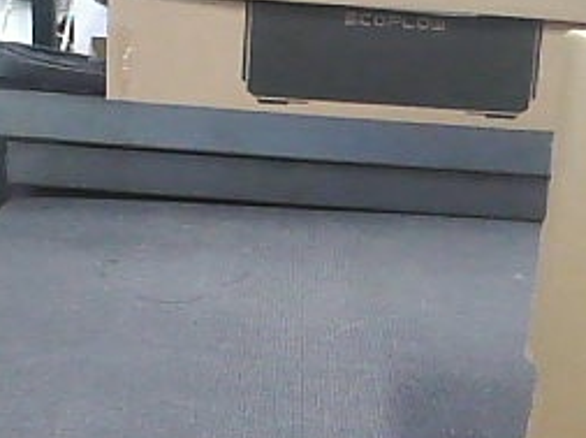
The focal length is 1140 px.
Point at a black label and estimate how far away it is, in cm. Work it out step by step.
Pixel: (332, 54)
Opposite edges: (245, 48), (537, 67)
Size in pixels = √((537 - 245)² + (67 - 48)²) = 293 px
Physical size ≈ 23.8 cm
Distance from the camera = focal length · physical size / size in pixels = 1140 · 23.8 / 293 = 92.6 cm
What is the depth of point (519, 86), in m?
0.94
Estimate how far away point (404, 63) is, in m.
0.93
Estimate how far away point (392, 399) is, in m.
0.60
